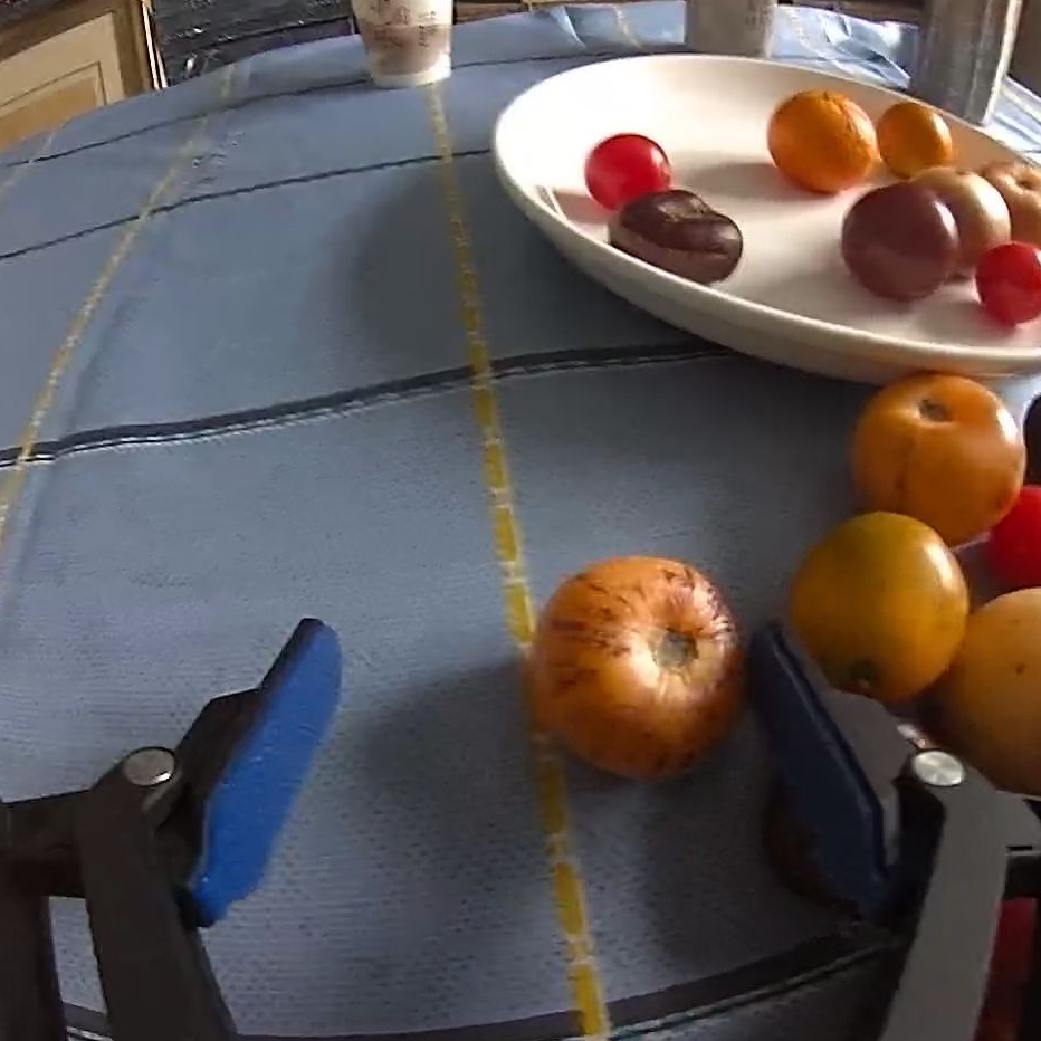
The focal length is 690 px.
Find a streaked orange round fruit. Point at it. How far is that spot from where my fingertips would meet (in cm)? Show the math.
Where the fingertips would meet: pixel (538, 636), depth ≈ 13.1 cm
Streaked orange round fruit: pixel (637, 666), depth ≈ 10.8 cm
Forward = object depth − fingertip depth = 10.8 − 13.1 = -2.3 cm
Right of the fingertips ≈ 1.6 cm
Down from the fingertips ≈ -0.1 cm
Distance = √(forward² + right² + down²) = √((-2.3)² + 1.6² + (-0.1)²) = 2.8 cm
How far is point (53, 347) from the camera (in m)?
0.221
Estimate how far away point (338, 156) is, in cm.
31.6
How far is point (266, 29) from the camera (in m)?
1.018
